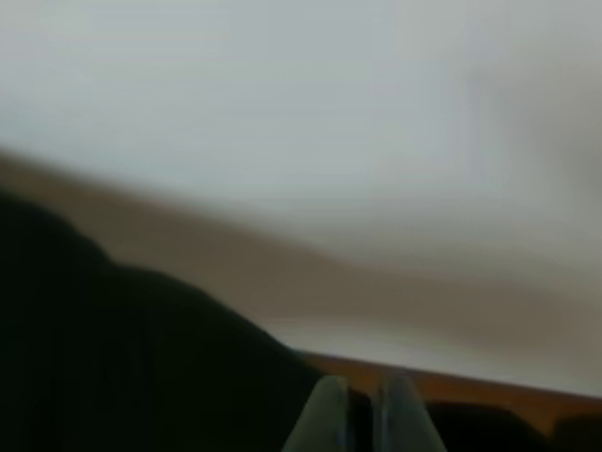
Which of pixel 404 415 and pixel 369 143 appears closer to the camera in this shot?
pixel 404 415

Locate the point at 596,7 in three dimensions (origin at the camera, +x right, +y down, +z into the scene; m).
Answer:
(0.120, -0.089, 0.272)

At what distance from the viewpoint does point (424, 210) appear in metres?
0.395

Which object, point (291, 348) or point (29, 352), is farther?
point (291, 348)

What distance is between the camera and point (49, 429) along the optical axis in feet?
1.239

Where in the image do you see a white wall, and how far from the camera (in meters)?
(546, 110), 0.318 meters

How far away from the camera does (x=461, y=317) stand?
18.58 inches

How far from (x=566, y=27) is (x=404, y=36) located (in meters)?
0.069

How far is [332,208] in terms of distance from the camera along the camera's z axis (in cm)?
41.1

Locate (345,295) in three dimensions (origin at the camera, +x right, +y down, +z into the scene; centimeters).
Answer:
(3.2, 4.6, 48.0)

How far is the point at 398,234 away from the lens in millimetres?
416

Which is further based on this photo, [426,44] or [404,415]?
[426,44]

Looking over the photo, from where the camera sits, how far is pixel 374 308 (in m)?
0.488

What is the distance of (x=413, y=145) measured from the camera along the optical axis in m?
0.356

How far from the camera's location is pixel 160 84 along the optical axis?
0.363 metres

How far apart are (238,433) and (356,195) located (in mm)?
139

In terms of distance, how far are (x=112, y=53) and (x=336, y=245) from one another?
17.3cm

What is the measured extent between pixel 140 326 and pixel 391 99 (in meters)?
0.174
